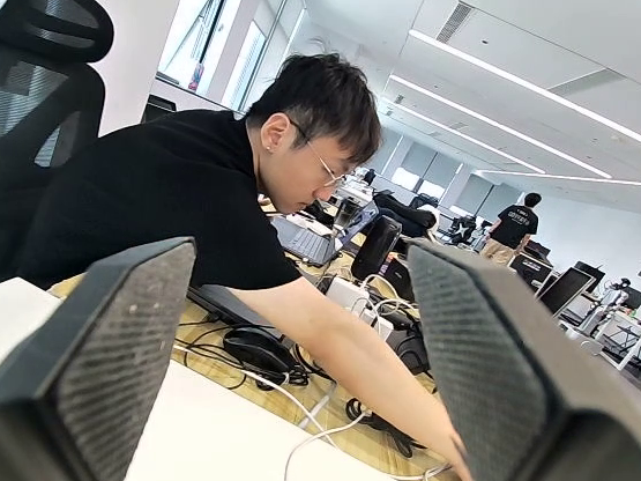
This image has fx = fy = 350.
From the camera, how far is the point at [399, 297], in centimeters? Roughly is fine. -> I'd estimate 117 centimeters.
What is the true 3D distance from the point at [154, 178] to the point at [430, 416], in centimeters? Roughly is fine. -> It's about 48 centimeters.
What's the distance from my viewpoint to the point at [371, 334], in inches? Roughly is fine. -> Somewhere near 19 inches.
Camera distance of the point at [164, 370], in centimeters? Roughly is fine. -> 8 centimeters from the camera.
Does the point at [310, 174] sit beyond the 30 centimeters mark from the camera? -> yes
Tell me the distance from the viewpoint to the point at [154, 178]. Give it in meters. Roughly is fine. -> The camera is 0.47 meters from the point at [154, 178].
